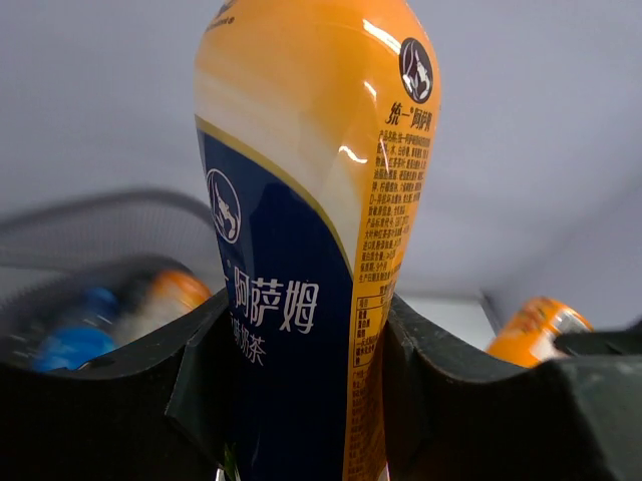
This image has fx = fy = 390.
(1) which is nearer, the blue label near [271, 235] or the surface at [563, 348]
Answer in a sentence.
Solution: Out of the blue label near [271, 235] and the surface at [563, 348], closest to the camera is the blue label near [271, 235].
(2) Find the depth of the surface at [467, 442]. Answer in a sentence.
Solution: The estimated depth of the surface at [467, 442] from the camera is 5.5 cm.
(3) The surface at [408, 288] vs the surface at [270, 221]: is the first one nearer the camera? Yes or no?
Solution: no
